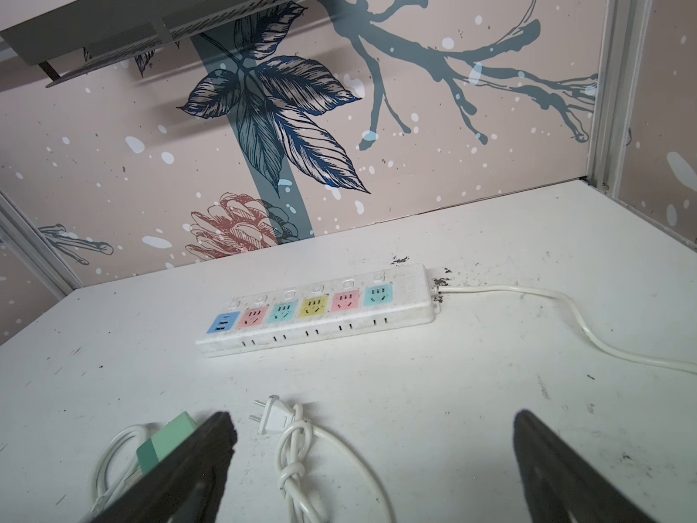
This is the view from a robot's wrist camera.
- the plug lateral displacement (meters): 0.081 left
- gripper advance to level with the plug (meters): 0.115
